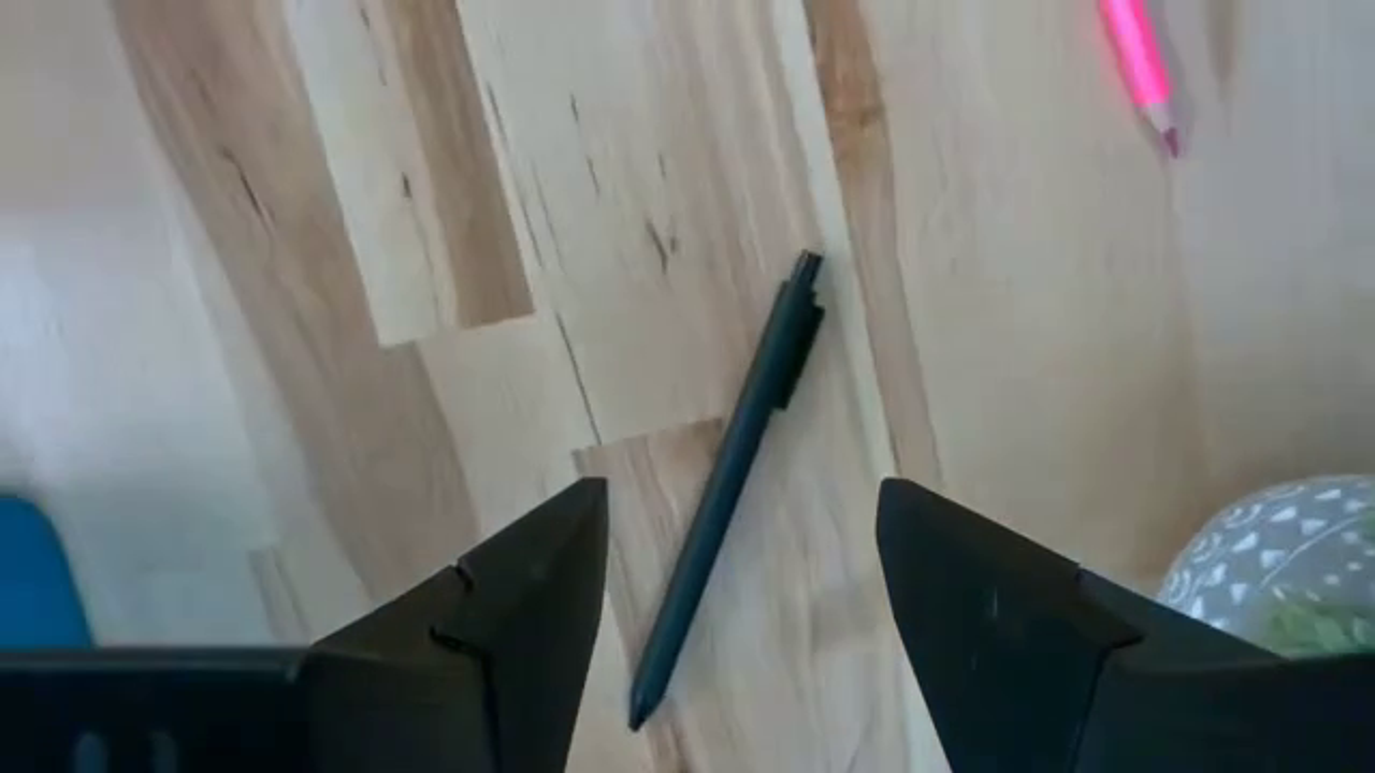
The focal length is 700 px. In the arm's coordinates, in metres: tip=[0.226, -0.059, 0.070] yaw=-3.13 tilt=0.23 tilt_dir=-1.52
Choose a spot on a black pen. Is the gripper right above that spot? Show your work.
Black pen: pixel (729, 492)
Going straight down, the gripper lands at: (733, 428)
Offset right in the image ~ -0.001 m
Offset up in the image ~ -0.019 m
Image right, in the arm's axes = (cos(yaw), sin(yaw)) = (cos(-3.13), sin(-3.13)) = (-1.000, -0.012)
Image up, in the arm's axes = (-sin(yaw), cos(yaw)) = (0.012, -1.000)
Move = offset right * image right + offset up * image up = -0.001 * (-1.000, -0.012) + (-0.019) * (0.012, -1.000) = (0.001, 0.019) m
Goal = tip + move = (0.226, -0.059) + (0.001, 0.019) = (0.227, -0.040) m
Distance to move = sqrt(0.001**2 + 0.019**2) = 0.019 m
Lined up (within 0.02 m)? 0.019 < 0.02, so yes
